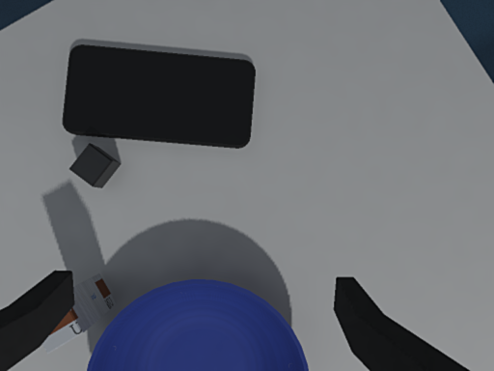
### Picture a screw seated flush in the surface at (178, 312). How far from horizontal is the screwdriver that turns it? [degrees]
53°

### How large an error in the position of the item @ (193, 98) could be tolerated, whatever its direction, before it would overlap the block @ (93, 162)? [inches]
0.3 in

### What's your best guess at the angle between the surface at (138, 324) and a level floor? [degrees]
49°

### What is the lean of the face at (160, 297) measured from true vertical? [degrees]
31°

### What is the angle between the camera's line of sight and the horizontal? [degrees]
86°

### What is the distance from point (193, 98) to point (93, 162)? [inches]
3.5 in

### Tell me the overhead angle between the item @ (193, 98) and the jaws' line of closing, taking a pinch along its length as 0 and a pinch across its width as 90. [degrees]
3°

